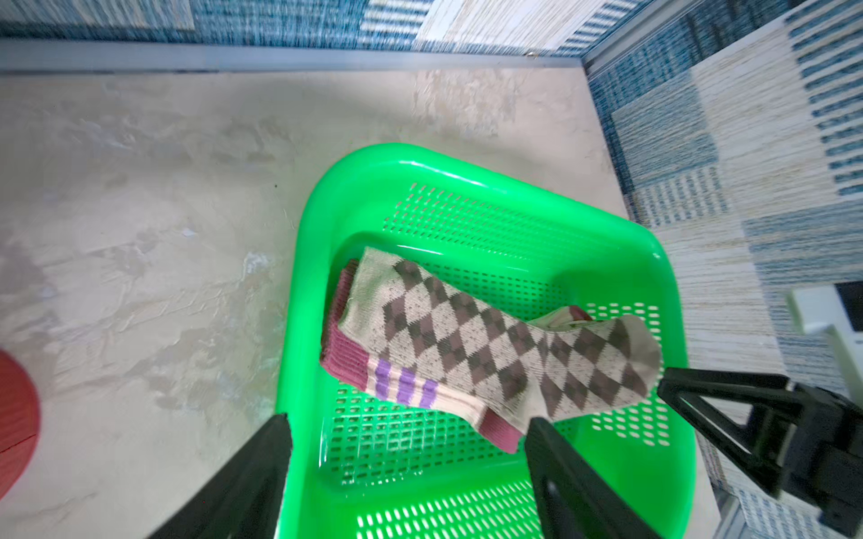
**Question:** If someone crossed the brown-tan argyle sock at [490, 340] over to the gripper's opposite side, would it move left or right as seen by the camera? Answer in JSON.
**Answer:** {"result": "left"}

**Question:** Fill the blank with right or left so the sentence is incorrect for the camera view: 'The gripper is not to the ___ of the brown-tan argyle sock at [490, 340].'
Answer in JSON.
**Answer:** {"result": "left"}

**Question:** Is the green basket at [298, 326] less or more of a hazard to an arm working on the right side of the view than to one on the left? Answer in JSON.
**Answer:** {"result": "less"}

